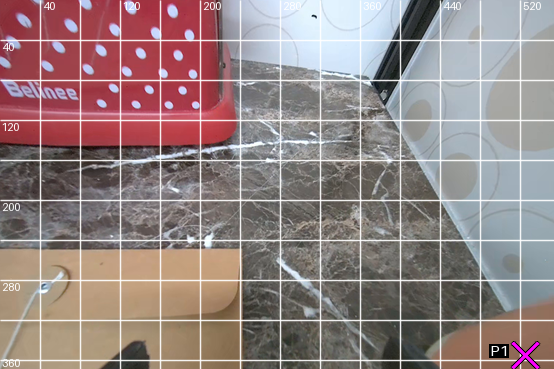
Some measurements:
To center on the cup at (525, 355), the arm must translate right.
